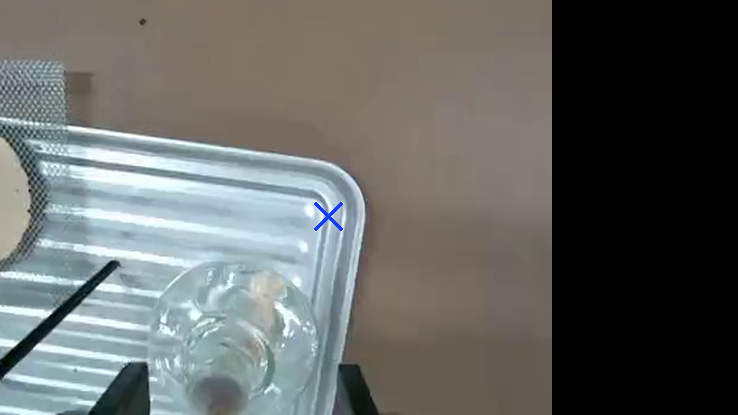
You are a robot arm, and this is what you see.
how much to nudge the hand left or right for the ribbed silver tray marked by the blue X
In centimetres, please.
Right 3.8 cm
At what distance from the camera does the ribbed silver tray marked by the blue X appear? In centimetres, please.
24.4 cm
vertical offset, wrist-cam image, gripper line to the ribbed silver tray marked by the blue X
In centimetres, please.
Up 4.7 cm
